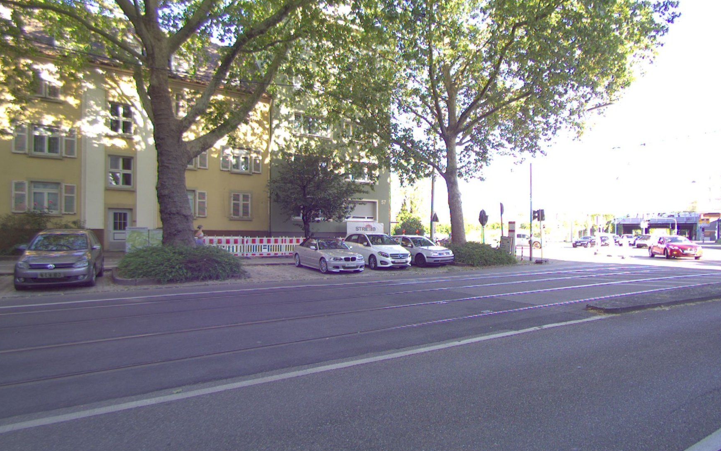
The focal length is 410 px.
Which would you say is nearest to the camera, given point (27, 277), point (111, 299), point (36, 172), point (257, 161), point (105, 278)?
point (111, 299)

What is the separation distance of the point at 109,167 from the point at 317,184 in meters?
11.7

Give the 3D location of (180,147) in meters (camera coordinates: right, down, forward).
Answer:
(-6.37, -2.66, 14.70)

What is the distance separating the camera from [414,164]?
65.5ft

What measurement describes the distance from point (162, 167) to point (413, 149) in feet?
35.2

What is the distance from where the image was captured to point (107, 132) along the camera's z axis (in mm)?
23279

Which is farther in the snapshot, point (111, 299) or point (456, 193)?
point (456, 193)

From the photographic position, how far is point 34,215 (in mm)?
21513

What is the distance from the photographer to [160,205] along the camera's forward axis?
46.5 ft

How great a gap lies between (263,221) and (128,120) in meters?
9.69

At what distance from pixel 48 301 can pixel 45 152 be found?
59.1 feet

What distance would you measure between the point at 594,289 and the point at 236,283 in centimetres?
937

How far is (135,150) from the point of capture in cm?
2393

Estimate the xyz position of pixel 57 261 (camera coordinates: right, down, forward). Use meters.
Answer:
(-8.05, 0.92, 11.06)

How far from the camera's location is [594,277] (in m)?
12.8

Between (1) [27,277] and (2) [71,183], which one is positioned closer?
(1) [27,277]

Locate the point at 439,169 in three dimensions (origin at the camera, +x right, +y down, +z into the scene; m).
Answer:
(4.48, -3.00, 22.90)

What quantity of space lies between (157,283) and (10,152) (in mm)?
15812

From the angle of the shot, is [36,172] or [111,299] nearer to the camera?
[111,299]

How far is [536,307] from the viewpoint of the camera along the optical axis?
24.9ft

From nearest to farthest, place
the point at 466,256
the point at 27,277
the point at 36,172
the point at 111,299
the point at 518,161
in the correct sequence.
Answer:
the point at 111,299
the point at 27,277
the point at 466,256
the point at 36,172
the point at 518,161

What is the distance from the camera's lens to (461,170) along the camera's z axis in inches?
1041

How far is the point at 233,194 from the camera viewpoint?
27074 millimetres
